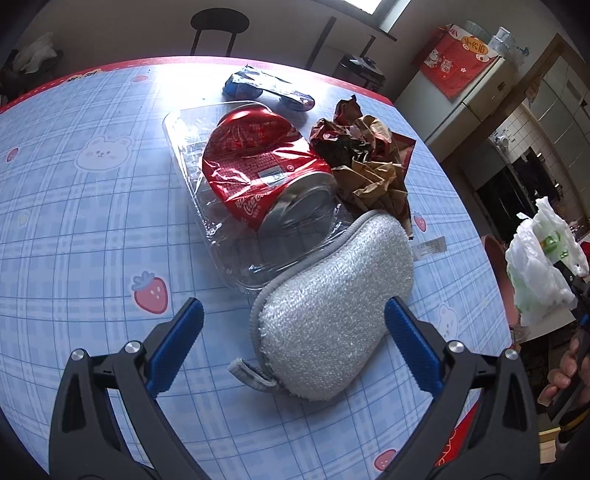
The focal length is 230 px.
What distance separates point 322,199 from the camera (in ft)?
0.509

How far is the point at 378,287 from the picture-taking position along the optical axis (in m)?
0.148

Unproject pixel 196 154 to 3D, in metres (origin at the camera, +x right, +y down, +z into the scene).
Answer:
(-0.076, -0.064, 0.156)

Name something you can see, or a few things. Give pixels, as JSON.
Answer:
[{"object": "worktop", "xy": [92, 221]}]

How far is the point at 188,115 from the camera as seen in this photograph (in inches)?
6.96

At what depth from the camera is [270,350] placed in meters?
0.108

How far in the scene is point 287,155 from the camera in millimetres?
175

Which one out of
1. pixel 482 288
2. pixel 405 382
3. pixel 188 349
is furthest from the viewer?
pixel 482 288

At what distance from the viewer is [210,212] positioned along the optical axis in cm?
14.1

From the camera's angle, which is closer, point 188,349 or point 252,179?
point 188,349

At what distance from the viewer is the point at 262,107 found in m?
0.161

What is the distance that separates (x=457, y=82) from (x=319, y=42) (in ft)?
3.073

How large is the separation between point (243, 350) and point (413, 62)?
6.597ft

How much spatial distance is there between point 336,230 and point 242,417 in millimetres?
150

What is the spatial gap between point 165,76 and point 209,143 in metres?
0.229

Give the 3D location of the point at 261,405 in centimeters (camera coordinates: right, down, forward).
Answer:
(-2.1, 10.7, 11.5)

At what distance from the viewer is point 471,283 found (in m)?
0.257

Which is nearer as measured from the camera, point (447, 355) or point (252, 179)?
point (447, 355)
